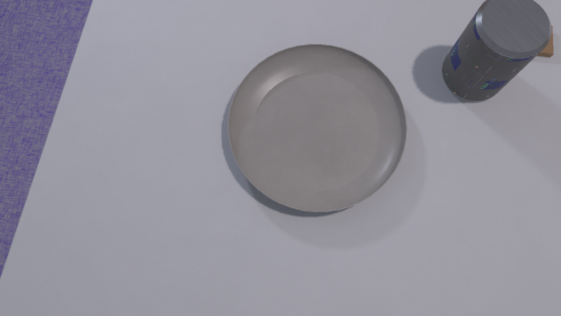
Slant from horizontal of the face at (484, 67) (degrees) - 90 deg
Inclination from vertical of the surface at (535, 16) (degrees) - 90 deg
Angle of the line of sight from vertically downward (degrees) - 17 deg
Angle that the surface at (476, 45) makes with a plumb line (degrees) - 0 deg
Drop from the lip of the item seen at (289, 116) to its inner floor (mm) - 21mm
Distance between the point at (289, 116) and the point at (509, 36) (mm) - 241mm
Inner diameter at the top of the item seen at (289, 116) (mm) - 198mm
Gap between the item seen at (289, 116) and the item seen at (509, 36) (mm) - 66mm
